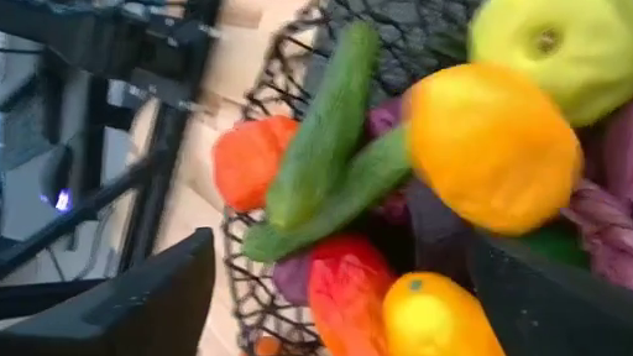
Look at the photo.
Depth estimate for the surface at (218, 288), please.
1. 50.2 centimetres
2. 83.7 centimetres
1
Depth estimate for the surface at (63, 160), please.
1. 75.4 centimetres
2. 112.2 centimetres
1
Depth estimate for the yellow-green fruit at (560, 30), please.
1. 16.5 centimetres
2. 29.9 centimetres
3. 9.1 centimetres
1
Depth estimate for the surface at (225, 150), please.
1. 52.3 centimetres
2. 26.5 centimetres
2
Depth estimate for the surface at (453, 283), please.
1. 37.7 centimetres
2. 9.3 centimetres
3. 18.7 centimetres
3
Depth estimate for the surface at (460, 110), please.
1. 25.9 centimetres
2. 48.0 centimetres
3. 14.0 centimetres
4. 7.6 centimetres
3
